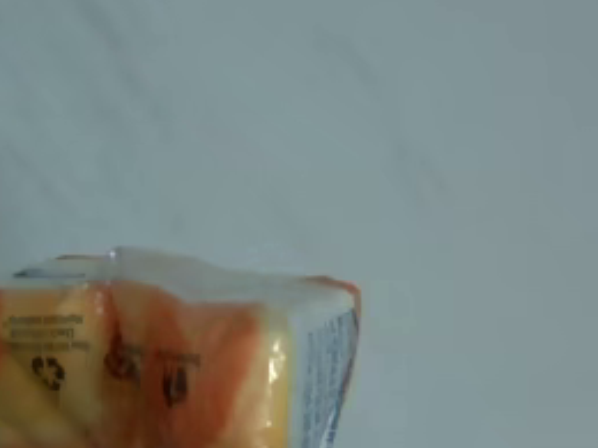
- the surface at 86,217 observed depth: 26 cm
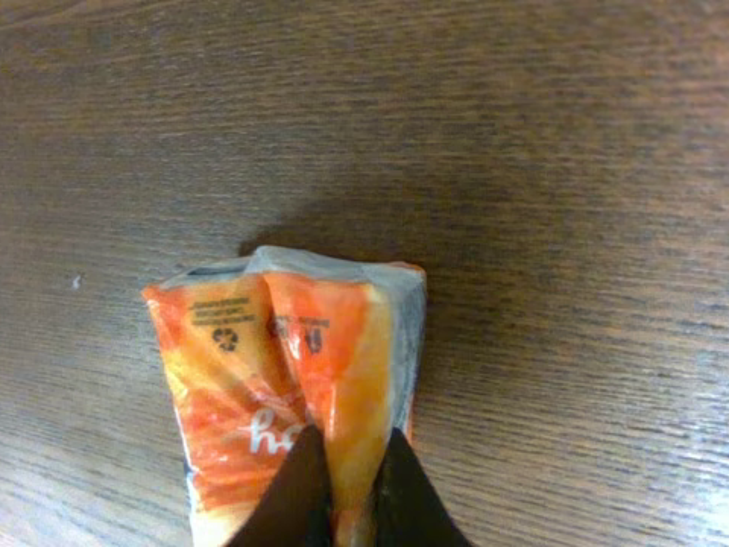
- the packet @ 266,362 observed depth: 9 cm
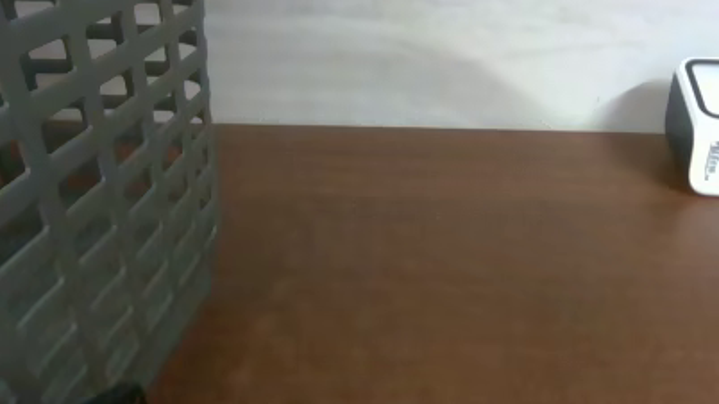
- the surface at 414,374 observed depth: 33 cm
